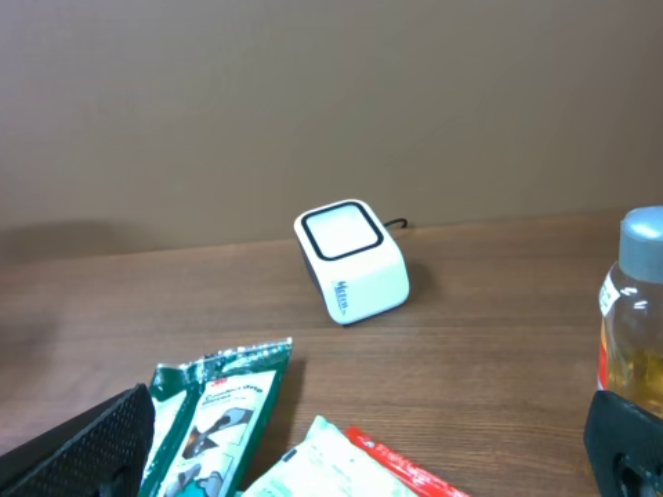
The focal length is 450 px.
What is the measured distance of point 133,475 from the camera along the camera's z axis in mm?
91

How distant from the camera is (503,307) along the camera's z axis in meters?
0.417

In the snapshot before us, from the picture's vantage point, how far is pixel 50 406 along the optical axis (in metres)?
0.444

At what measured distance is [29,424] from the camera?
0.427 meters

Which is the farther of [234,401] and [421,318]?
[421,318]

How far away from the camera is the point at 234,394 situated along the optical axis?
35.5 cm

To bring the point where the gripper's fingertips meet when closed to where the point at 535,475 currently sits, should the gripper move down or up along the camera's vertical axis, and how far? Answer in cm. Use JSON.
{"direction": "down", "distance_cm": 10.4}

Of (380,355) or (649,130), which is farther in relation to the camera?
(649,130)

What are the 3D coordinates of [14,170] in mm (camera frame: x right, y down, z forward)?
(-514, -127, 770)

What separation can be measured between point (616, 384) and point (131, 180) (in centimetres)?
70.1

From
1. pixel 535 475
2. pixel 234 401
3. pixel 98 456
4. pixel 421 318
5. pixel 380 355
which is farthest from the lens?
pixel 421 318

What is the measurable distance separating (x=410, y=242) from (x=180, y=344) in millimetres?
304

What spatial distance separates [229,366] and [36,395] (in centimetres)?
21.5

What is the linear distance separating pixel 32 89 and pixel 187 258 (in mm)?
332

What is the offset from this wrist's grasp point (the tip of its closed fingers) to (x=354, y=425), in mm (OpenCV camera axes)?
(9, 98, 238)

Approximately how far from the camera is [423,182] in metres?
0.600

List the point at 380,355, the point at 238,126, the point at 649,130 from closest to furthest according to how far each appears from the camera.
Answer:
1. the point at 380,355
2. the point at 649,130
3. the point at 238,126

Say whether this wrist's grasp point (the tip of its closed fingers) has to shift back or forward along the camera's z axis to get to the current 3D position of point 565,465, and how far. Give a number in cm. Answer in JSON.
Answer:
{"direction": "forward", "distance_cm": 16.8}

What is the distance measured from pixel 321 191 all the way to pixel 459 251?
220 mm

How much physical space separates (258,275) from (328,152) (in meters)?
0.190

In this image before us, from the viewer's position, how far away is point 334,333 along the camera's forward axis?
0.443m

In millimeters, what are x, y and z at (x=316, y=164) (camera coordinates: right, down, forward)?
(-19, -116, 629)

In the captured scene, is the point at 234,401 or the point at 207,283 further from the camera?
the point at 207,283

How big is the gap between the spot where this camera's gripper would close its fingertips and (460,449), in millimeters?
235

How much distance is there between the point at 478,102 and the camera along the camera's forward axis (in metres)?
0.534

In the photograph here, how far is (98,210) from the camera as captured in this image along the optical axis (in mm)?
765

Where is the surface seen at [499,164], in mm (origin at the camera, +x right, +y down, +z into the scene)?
(217, -108, 562)
